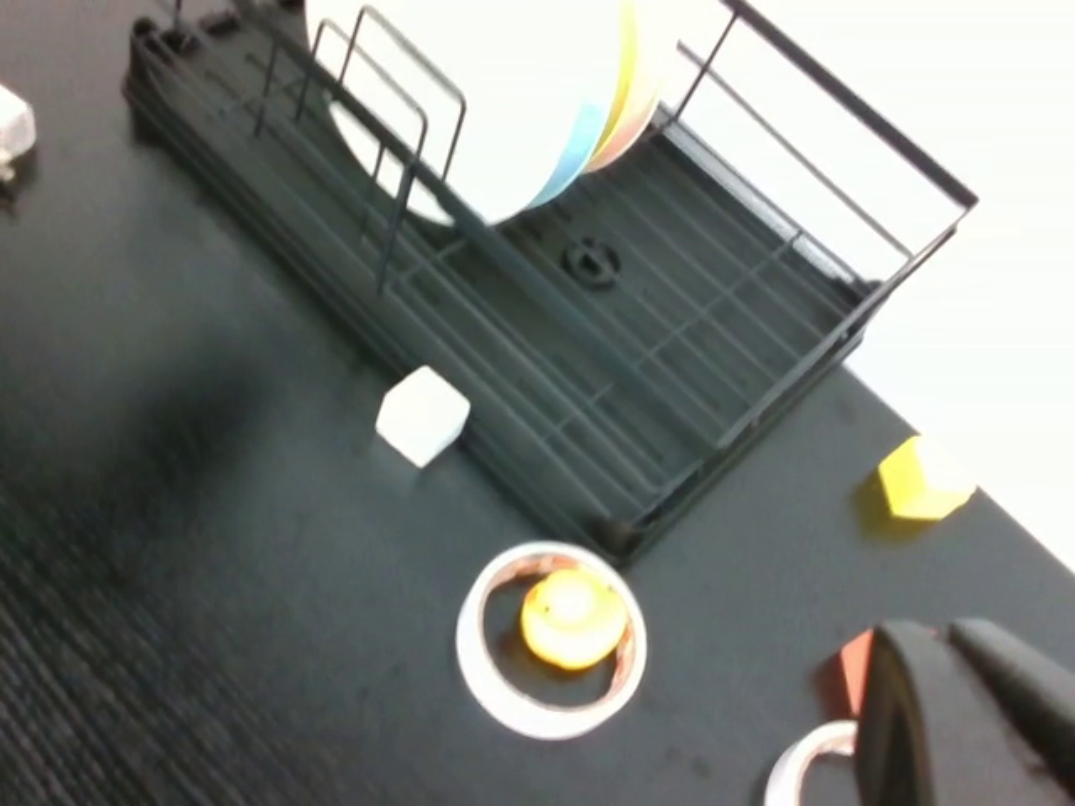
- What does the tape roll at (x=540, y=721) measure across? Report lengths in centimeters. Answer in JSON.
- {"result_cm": 9.6}
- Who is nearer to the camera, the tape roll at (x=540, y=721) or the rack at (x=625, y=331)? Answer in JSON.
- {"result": "tape roll"}
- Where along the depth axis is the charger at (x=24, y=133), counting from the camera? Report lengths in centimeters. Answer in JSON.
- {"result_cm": 56.8}
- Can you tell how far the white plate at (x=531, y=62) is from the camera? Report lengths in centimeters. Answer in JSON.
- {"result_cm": 56.2}
